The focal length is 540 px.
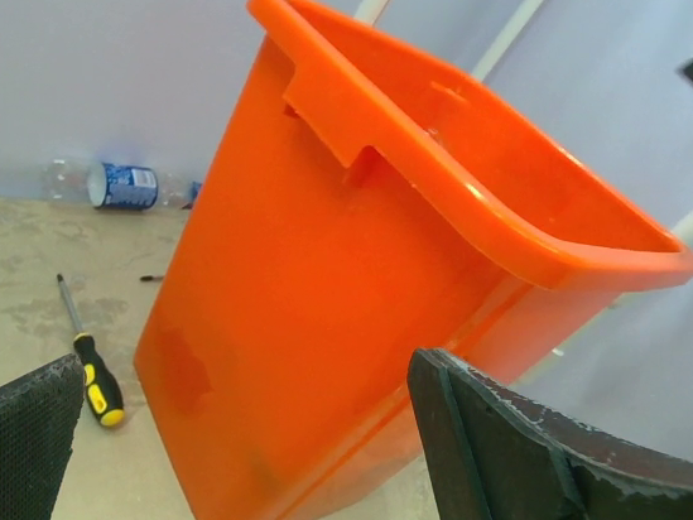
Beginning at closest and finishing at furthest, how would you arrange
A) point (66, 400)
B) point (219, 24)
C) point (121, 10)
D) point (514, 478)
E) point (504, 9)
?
point (514, 478) < point (66, 400) < point (121, 10) < point (219, 24) < point (504, 9)

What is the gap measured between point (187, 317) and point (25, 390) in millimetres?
362

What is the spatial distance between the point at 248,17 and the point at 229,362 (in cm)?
47.4

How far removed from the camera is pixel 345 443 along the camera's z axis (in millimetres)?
360

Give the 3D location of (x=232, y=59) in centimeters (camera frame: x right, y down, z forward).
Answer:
(-15.3, -26.6, 71.2)

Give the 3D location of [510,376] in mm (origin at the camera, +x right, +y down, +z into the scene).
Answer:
(130, 94, 452)

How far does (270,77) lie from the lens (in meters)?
0.37

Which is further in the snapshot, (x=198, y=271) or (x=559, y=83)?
(x=559, y=83)

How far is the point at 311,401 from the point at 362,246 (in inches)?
4.44

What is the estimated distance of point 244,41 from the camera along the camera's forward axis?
70.3 cm

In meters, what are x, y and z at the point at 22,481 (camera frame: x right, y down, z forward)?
(-0.064, 0.044, 0.099)

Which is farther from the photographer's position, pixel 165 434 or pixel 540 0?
pixel 540 0

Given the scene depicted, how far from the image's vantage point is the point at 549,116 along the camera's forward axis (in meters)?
0.86

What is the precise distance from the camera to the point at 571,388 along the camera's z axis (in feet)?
2.74

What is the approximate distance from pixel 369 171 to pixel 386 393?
13.2cm

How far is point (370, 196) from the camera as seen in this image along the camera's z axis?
0.31 meters

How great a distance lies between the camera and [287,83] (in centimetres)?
35.4

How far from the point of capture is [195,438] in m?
0.45

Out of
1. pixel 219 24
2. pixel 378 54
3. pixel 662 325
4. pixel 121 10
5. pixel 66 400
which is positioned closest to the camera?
pixel 66 400

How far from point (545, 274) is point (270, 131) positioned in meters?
0.21

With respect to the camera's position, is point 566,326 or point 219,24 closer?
point 566,326

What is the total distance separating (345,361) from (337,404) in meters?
0.03

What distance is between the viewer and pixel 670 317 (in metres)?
0.75
